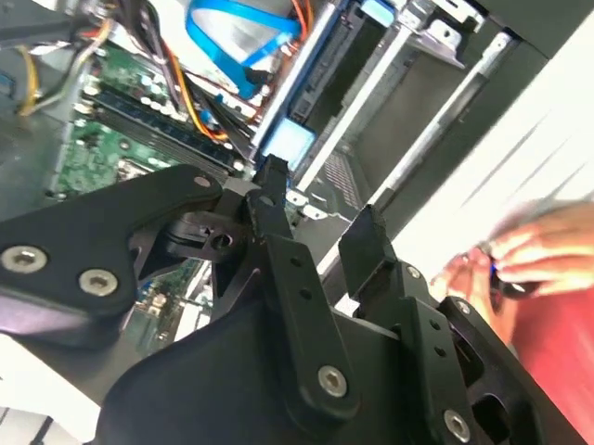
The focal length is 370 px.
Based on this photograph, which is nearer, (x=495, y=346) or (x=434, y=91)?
(x=495, y=346)

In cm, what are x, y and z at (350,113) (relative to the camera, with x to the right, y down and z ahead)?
(3.1, -6.1, 21.0)

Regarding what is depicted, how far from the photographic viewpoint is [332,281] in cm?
25.2

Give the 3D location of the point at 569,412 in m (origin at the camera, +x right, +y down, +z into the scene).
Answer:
(0.403, 0.284, 0.536)

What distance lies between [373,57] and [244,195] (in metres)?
0.13

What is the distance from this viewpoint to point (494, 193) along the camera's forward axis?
1.365ft

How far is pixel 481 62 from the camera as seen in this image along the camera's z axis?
0.18 meters

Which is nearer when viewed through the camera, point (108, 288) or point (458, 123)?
point (108, 288)

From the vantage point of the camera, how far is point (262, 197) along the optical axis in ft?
0.39

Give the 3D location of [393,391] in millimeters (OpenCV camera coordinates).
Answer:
(21, 37, 79)

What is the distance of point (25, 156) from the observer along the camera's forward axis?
31.2 centimetres

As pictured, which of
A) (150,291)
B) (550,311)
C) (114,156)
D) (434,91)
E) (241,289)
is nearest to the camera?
(241,289)

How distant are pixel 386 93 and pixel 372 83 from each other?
0.16m

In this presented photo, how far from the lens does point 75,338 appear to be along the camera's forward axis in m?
0.06

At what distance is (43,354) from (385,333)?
0.07 meters

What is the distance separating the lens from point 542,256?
388mm

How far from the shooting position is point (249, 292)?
0.313ft

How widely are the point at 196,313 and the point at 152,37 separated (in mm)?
328

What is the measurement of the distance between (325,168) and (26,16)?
21.7 cm

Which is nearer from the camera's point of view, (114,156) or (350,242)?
(350,242)

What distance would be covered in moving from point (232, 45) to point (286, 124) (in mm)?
169

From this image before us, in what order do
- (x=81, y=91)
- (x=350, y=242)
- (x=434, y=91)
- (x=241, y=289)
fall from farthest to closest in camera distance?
(x=81, y=91) > (x=434, y=91) > (x=350, y=242) > (x=241, y=289)

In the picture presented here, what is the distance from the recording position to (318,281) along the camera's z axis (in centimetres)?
8.8
